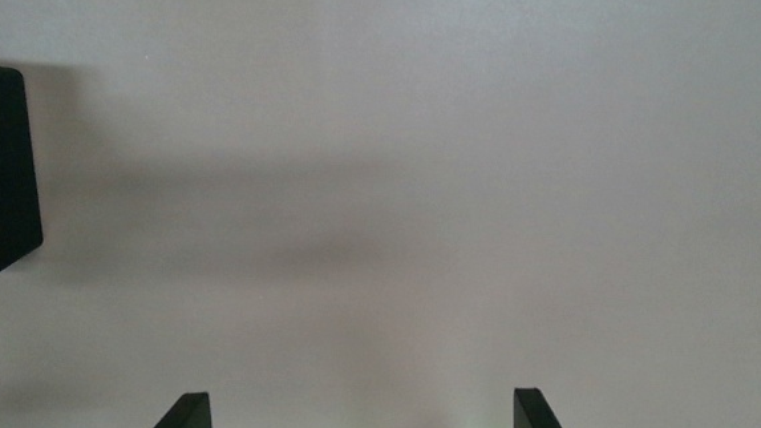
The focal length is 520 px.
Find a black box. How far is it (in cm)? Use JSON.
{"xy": [5, 233], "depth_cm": 56.4}
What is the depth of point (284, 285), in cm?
66.2
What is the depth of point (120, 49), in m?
0.59
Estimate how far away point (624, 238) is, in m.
0.63
